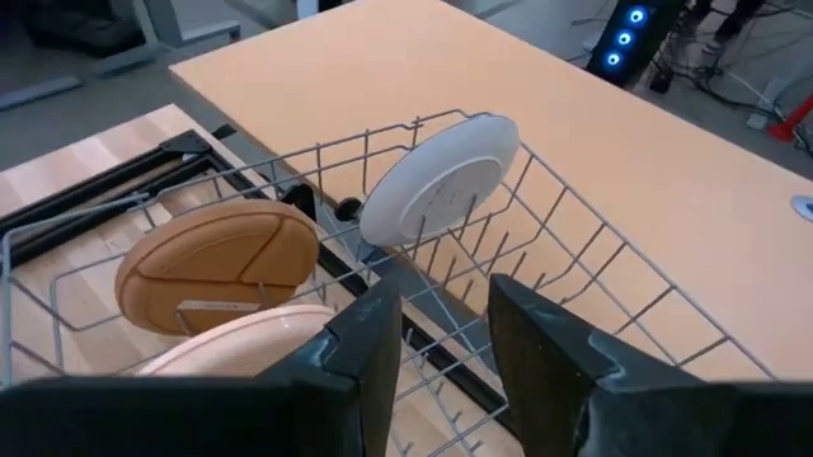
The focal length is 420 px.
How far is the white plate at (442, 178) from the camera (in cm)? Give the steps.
Real span ≈ 20.3 cm
Edges: (371, 243), (510, 120)
Span in the image = √((510 - 371)² + (243 - 120)²) = 186 px
Depth = focal length · real span / span in the image = 420 · 20.3 / 186 = 45.8 cm
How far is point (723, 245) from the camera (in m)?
0.675
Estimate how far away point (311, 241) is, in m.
0.410
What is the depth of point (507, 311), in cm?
9.3
